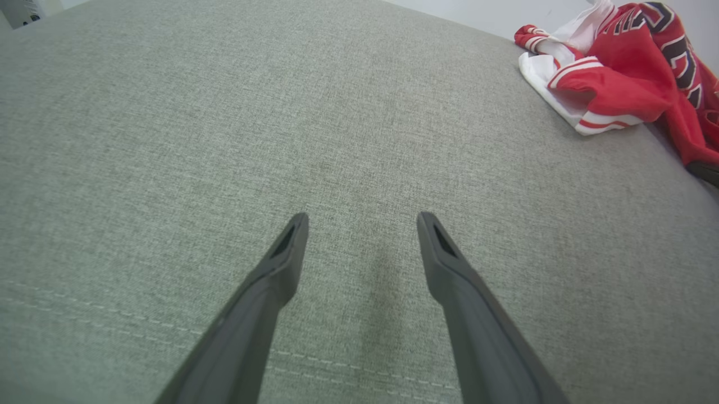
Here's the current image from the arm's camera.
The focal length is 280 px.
Query: Estimate the distance from the camera to the garment at [618, 84]. Use centimetres. Round it. Spell it out.
Result: Nineteen centimetres.
Query: How far is the surface at [215, 390] from where the picture was taken, in centimetres? Round it. Spell it out.
Result: Five centimetres.
Query: Tell me how far into the scene the surface at [586, 213] sits, measured from the camera. Use centimetres. Round it. Spell it out.
Result: Sixteen centimetres.
Query: What's the depth to the surface at [128, 133], in centimetres? Round it. Spell it out.
Result: Fourteen centimetres.
Query: Depth estimate for the surface at [649, 105], please. Use centimetres. Round it. Spell it out.
Result: Eighteen centimetres.
